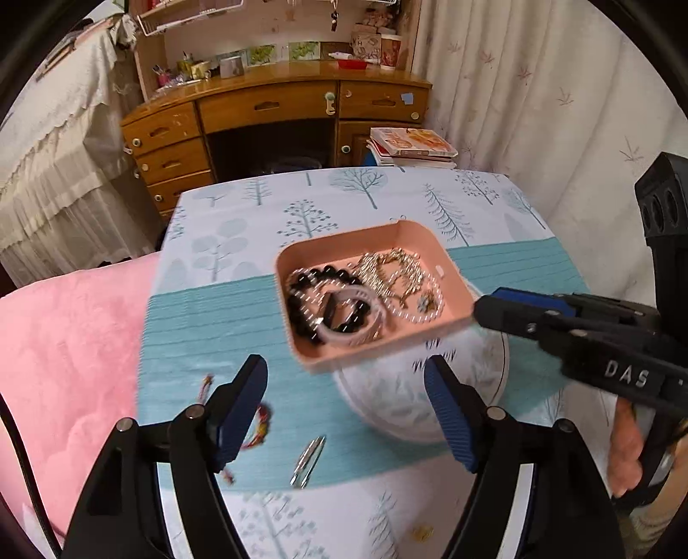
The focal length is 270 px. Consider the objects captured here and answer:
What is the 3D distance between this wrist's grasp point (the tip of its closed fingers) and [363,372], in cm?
12.2

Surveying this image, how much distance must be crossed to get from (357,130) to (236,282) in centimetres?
83.7

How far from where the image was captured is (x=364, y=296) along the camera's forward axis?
0.264 metres

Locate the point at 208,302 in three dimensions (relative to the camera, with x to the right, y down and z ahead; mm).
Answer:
(-154, 12, 275)

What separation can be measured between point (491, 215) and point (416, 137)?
0.505 metres

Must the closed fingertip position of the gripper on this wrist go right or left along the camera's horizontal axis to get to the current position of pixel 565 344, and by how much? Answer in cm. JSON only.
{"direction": "right", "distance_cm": 9.2}

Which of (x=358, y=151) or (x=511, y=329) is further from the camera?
(x=358, y=151)

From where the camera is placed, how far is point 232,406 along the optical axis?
0.079 meters

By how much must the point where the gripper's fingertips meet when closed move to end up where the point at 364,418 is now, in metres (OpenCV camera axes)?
(0.020, 0.079, 0.089)

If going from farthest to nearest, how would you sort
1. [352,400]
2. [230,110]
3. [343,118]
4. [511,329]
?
1. [343,118]
2. [230,110]
3. [352,400]
4. [511,329]

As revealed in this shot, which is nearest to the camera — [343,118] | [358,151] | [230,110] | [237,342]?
[237,342]

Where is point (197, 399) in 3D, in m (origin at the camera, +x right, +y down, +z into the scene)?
(-0.144, 0.106, 0.217)

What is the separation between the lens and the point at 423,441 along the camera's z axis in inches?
8.17

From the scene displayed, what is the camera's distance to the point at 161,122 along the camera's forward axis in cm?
63.4

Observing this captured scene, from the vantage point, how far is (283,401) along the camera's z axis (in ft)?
0.737

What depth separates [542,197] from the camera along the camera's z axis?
18.29 inches

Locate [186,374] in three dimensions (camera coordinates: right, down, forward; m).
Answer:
(-0.162, 0.085, 0.230)

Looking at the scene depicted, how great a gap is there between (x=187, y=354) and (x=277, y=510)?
7.08 inches

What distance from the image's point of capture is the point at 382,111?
31.30 inches

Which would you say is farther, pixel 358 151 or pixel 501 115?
pixel 358 151

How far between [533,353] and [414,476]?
0.661 ft

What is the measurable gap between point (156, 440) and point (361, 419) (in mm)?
188

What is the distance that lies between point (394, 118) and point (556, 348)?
1006mm

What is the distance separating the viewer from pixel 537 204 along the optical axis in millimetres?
488

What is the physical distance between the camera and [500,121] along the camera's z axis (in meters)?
0.526

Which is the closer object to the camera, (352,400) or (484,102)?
(352,400)

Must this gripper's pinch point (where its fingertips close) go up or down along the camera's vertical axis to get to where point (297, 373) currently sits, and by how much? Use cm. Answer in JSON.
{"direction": "down", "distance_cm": 4.2}
